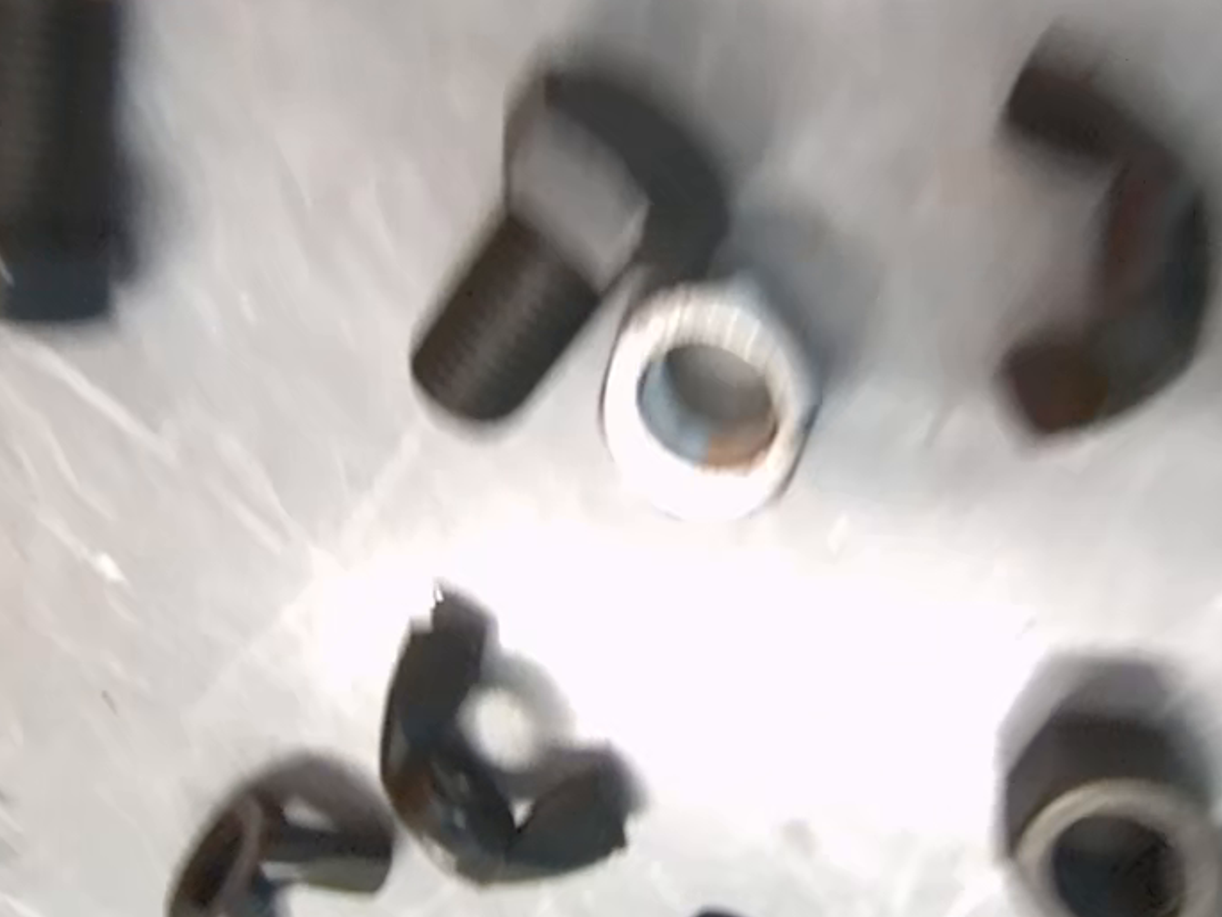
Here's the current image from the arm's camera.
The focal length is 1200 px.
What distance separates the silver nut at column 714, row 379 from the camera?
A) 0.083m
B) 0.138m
B) 0.138m
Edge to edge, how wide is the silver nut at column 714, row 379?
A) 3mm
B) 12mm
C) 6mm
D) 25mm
D) 25mm
